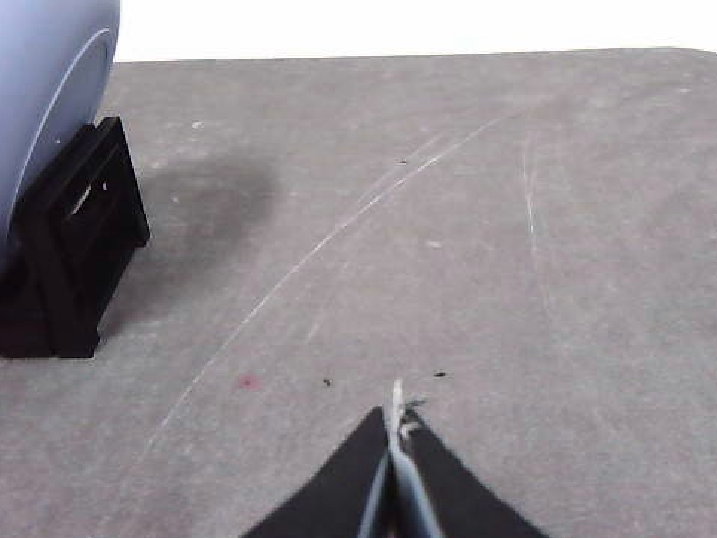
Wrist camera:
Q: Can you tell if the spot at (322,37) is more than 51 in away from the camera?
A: nope
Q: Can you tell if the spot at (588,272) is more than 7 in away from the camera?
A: yep
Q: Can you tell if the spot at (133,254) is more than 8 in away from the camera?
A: yep
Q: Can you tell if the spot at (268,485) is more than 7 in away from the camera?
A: yep
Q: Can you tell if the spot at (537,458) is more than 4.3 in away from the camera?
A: yep
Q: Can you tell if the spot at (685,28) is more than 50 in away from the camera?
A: nope
